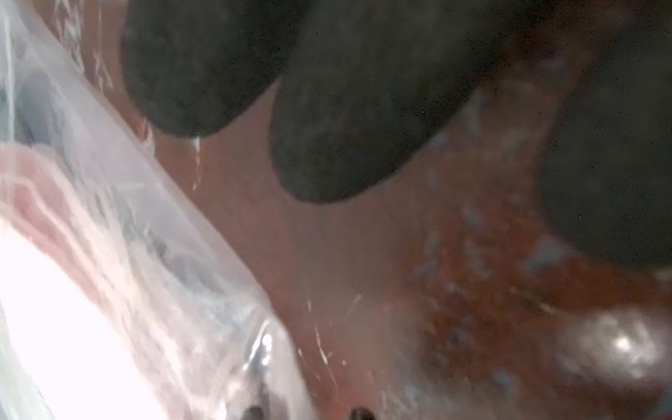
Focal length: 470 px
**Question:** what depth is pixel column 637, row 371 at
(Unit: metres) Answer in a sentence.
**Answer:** The distance from the camera to pixel column 637, row 371 is 0.069m.

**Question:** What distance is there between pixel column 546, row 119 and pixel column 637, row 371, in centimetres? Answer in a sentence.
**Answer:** A straight line from pixel column 546, row 119 to pixel column 637, row 371 would be 3.5cm long.

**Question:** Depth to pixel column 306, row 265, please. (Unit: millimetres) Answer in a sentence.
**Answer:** Pixel column 306, row 265 sits 111mm from the camera.

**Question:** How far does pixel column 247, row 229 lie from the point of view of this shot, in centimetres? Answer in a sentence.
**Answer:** Along the camera's viewing axis, pixel column 247, row 229 is 12.2cm out.

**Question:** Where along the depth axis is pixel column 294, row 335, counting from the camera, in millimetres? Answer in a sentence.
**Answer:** Seen from the camera, pixel column 294, row 335 lies at a depth of 129mm.

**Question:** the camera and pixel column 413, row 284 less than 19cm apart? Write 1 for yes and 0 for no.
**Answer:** 1

